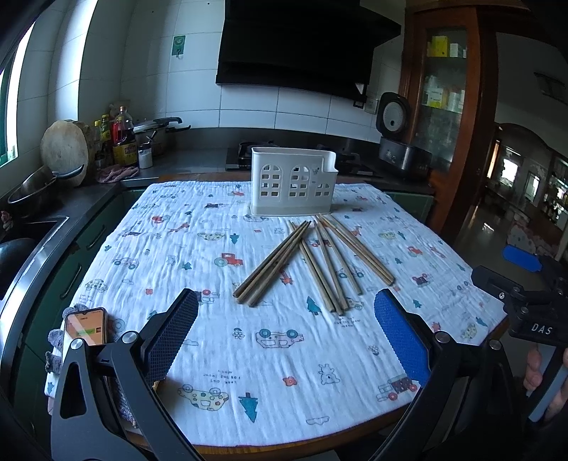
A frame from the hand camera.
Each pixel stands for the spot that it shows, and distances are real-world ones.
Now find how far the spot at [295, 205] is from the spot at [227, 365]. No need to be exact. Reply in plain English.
The actual distance between the spot at [227, 365] and the spot at [295, 205] is close to 37 cm.

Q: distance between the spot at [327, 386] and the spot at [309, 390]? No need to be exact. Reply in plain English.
Measured point to point, the spot at [327, 386] and the spot at [309, 390] are 2 cm apart.

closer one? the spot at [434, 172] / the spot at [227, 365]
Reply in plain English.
From the camera's viewpoint, the closer of the spot at [434, 172] and the spot at [227, 365] is the spot at [227, 365].

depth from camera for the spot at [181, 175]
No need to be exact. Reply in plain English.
Looking through the camera, the spot at [181, 175] is about 70 cm away.

